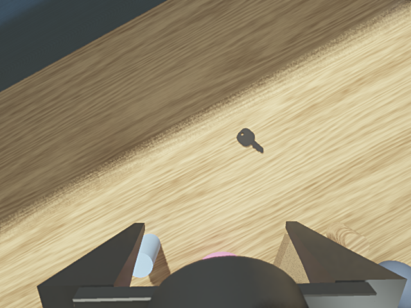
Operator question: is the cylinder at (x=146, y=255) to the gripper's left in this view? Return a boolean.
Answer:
true
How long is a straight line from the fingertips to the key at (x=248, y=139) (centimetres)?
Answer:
About 18.8 centimetres from the key at (x=248, y=139).
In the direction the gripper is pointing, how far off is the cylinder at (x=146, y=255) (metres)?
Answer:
0.099 metres from the fingertips.
